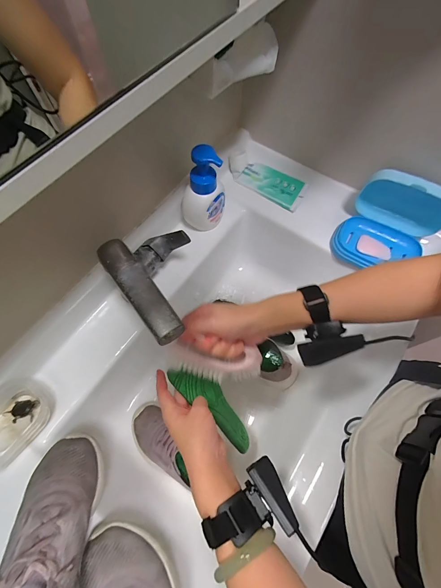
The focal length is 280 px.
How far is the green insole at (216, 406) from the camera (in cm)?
41.2
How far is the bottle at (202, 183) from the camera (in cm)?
48.8
